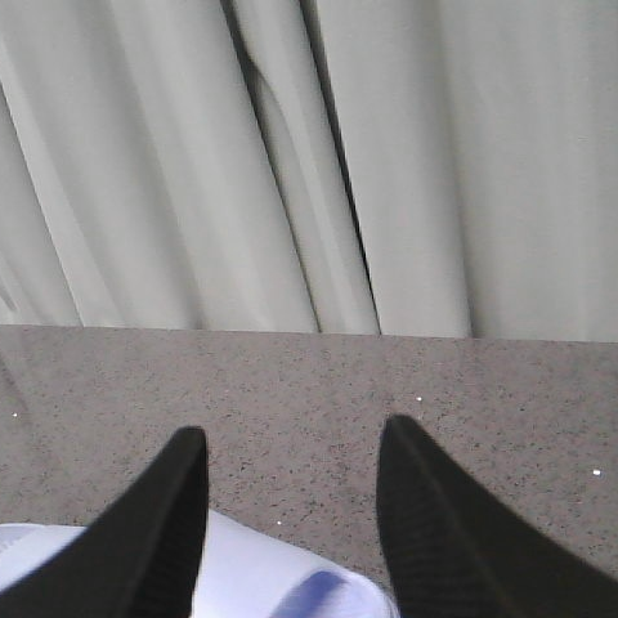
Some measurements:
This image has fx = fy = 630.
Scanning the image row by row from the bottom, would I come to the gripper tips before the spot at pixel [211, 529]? No.
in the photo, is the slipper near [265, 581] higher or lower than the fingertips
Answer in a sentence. In the photo, the slipper near [265, 581] appears lower than the fingertips.
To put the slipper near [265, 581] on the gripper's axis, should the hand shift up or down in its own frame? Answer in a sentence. In the end effector's frame, pointing straight at the slipper near [265, 581] requires the gripper to move down.
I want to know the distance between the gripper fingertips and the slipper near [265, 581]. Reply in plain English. Straight-line range from the fingertips to the slipper near [265, 581]: 209 millimetres.
